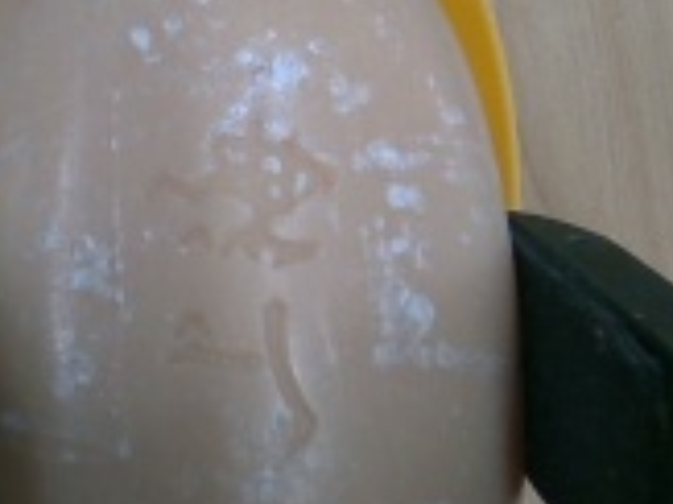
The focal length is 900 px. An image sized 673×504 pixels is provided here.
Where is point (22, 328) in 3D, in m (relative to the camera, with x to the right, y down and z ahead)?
(-0.027, 0.007, 0.074)

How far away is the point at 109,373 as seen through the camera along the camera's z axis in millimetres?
72

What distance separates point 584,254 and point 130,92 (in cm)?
4.5

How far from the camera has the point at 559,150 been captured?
0.667 ft

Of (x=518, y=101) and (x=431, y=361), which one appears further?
(x=518, y=101)

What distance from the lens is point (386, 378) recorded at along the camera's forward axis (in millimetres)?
79

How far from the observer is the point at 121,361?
72 mm

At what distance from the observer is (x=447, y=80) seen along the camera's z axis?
0.09 meters

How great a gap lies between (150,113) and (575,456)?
4.8 cm

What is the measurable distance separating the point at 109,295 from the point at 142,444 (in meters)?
0.01

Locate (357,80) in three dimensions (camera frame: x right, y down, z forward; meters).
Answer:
(0.002, -0.016, 0.083)

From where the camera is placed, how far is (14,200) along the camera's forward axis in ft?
0.25

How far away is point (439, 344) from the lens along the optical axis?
82 mm

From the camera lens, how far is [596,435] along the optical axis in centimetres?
8.2

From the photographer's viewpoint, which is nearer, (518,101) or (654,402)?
(654,402)

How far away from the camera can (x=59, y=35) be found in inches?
3.17

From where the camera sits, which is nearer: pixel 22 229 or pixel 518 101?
pixel 22 229

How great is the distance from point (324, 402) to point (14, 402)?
0.03 meters

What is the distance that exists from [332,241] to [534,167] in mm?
131

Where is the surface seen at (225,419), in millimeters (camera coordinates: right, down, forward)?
(-9, 13, 73)
